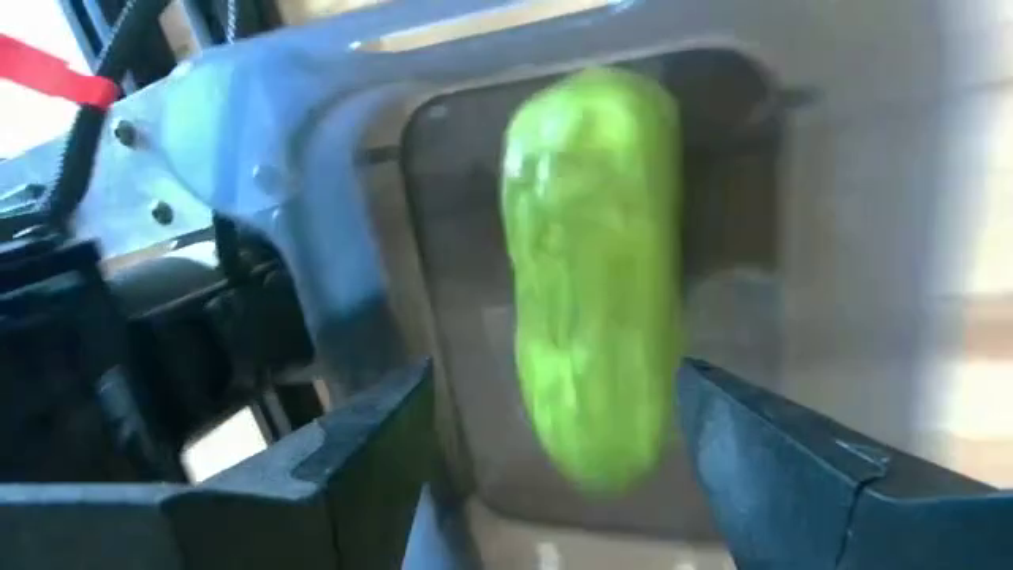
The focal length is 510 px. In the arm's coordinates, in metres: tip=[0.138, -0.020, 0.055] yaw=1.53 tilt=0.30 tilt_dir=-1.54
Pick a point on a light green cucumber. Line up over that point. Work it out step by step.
Light green cucumber: at (594, 269)
Going straight down, the gripper lands at: (577, 334)
Error right in the image ≈ 0.003 m
Error up in the image ≈ 0.017 m
Image right, in the arm's axes = (cos(yaw), sin(yaw)) = (cos(1.53), sin(1.53)) = (0.041, 0.999)
Image up, in the arm's axes = (-sin(yaw), cos(yaw)) = (-0.999, 0.041)
Move = error right × image right + error up × image up = 0.003 × (0.041, 0.999) + 0.017 × (-0.999, 0.041) = (-0.017, 0.004) m
Goal = tip + move = (0.138, -0.020) + (-0.017, 0.004) = (0.121, -0.016) m
Length of the move = √((-0.017)² + 0.004²) = 0.017 m
Lined up already (within 0.02 m)? 0.017 < 0.02, so yes
